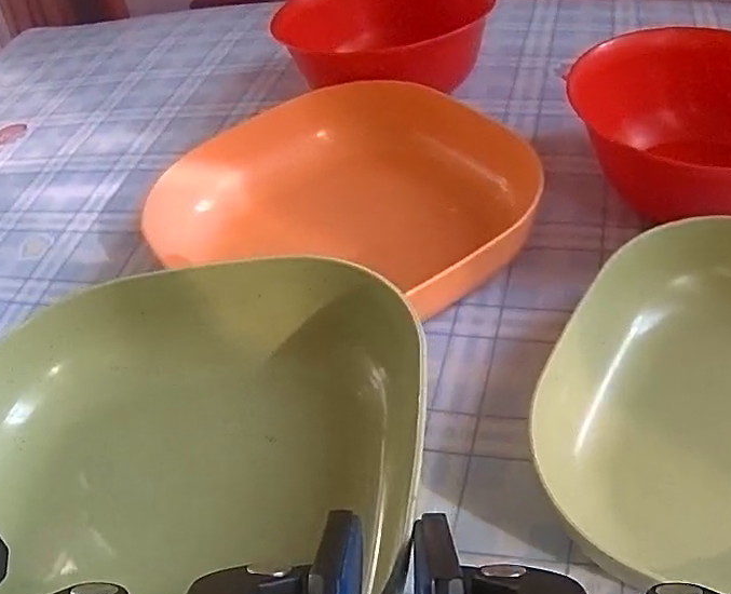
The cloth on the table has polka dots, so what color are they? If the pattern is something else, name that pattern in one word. Checked
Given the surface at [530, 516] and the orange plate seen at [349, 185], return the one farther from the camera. orange plate seen at [349, 185]
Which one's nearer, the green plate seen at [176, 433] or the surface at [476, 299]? green plate seen at [176, 433]
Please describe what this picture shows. Several colorful, empty bowls and dishes sit on a table with a checked cloth, with dark gripper jaws at the bottom edge.
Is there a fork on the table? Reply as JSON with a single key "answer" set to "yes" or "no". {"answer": "no"}
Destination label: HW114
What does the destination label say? The destination label says HW114.
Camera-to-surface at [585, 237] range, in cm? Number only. 31.8
